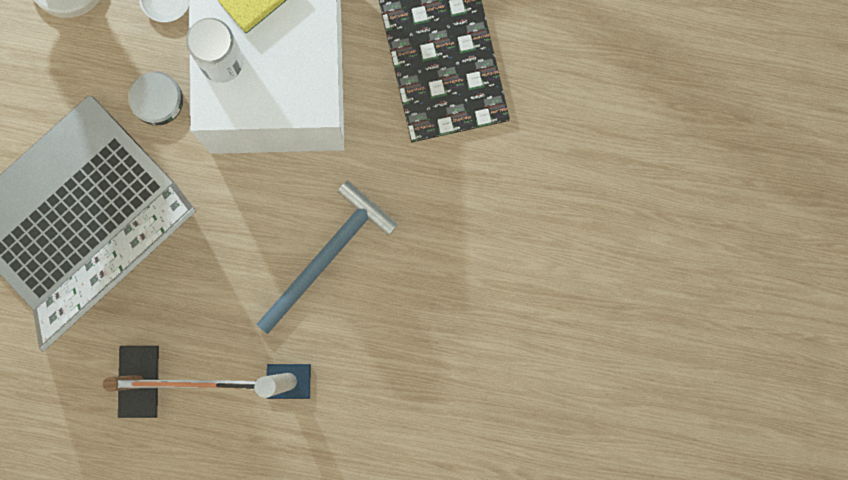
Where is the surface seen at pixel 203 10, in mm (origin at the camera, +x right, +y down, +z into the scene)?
(-329, -342, 1790)

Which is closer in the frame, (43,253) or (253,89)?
(253,89)

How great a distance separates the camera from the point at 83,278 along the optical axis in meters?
1.877

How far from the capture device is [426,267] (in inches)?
77.36

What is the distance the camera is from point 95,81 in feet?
6.494

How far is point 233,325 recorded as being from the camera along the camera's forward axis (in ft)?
6.387

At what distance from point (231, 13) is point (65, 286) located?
1.704 ft

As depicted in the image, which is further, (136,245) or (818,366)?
(818,366)

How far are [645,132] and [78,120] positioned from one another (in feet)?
3.065

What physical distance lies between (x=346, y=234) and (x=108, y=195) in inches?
15.45

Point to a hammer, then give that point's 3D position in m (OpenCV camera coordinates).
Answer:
(330,251), at (-0.151, 0.019, 1.938)

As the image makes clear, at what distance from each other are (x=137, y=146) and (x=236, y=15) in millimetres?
328

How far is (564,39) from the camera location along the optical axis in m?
2.009

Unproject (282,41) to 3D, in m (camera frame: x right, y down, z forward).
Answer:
(-0.211, -0.296, 1.788)

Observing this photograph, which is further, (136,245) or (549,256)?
(549,256)

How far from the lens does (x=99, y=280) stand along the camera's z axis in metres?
1.816

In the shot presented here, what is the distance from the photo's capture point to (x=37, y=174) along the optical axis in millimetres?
1950

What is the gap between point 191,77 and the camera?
1.779 metres
